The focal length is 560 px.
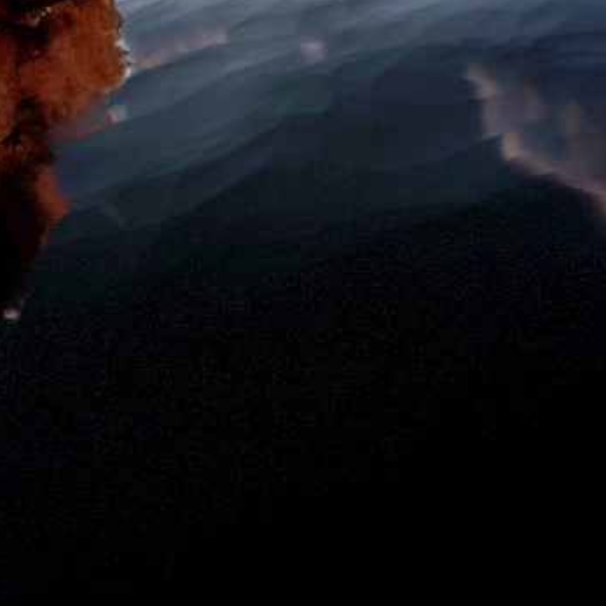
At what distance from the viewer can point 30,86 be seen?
865 inches

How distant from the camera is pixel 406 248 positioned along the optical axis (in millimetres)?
10896

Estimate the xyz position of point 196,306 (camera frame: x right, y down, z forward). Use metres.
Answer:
(-2.07, 0.05, 10.77)

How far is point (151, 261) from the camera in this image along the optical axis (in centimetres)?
1209

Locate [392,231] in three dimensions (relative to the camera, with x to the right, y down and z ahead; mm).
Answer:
(1800, -1472, 11361)

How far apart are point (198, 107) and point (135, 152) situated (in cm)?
288

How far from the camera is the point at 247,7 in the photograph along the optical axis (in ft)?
80.3

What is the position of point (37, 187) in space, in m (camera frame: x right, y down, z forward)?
(-7.42, -3.24, 15.52)

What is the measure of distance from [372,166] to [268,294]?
471 centimetres

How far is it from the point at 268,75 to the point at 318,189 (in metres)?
7.45

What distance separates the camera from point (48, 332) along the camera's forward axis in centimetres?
1097

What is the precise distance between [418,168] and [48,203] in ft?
31.6

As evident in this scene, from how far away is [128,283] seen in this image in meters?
11.6

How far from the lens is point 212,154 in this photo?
49.7ft

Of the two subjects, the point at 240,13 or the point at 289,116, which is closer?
the point at 289,116

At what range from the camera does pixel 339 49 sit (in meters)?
19.0

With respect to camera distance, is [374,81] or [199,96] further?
[199,96]

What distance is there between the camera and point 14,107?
67.3 ft

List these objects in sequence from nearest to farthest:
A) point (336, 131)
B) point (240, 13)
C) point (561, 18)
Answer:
point (336, 131) < point (561, 18) < point (240, 13)

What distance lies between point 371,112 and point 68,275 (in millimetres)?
8973

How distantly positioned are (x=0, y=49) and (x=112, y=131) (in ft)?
46.7

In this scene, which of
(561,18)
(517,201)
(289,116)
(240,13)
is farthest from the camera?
(240,13)

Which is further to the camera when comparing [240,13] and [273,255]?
[240,13]
